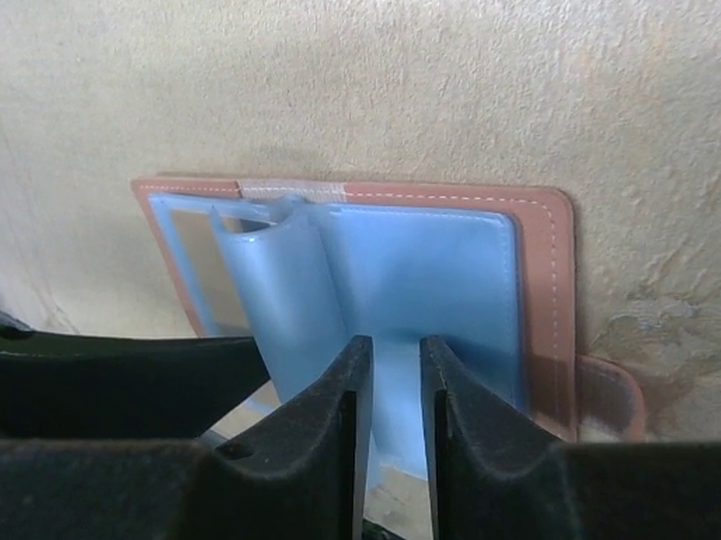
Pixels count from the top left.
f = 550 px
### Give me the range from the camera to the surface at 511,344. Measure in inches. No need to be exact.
Roughly 5 inches.

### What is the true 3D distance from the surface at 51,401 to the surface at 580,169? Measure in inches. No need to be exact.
Roughly 6 inches.

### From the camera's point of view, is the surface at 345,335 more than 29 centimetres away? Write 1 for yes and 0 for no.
0

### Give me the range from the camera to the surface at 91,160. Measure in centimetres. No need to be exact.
Roughly 23 centimetres.

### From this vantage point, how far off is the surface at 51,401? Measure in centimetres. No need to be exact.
Roughly 17 centimetres.

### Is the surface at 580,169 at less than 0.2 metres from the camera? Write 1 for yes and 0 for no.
1

